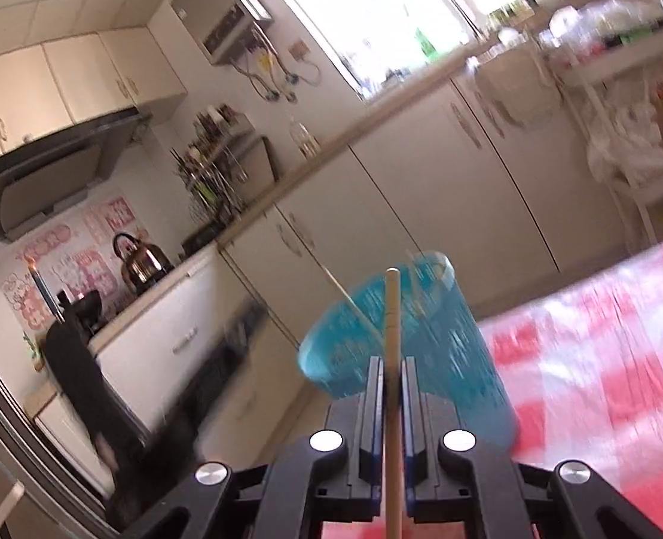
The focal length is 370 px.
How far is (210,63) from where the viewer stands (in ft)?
5.115

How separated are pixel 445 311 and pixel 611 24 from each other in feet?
2.313

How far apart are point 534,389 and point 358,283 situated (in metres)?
1.060

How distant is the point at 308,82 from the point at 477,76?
1043 millimetres

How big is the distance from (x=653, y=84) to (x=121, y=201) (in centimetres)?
233.0

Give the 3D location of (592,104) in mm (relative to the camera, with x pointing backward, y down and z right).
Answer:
(-590, -370, 546)

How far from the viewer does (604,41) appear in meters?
0.469

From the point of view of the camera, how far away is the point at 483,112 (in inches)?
34.29

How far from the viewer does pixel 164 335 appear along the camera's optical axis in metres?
1.214

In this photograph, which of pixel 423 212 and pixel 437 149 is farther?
pixel 423 212

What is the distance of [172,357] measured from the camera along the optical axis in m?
1.204

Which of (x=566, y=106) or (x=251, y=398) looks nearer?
(x=566, y=106)

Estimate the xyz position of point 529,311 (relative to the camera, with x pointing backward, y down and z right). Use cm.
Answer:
(-38.8, 5.0, 23.3)

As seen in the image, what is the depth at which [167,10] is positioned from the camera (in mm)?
1680

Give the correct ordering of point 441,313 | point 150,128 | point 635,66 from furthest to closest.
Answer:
1. point 150,128
2. point 635,66
3. point 441,313

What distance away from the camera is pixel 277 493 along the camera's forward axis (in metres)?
0.063

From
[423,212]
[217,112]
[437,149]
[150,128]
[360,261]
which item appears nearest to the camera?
[437,149]

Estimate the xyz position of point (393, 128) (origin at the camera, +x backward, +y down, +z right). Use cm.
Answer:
(-101.1, -41.4, 16.9)

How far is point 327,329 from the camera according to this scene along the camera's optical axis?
31.0 cm

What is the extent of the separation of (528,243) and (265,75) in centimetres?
143.9

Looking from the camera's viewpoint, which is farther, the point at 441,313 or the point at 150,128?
the point at 150,128

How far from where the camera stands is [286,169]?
1.828 meters

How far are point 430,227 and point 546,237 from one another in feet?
1.204
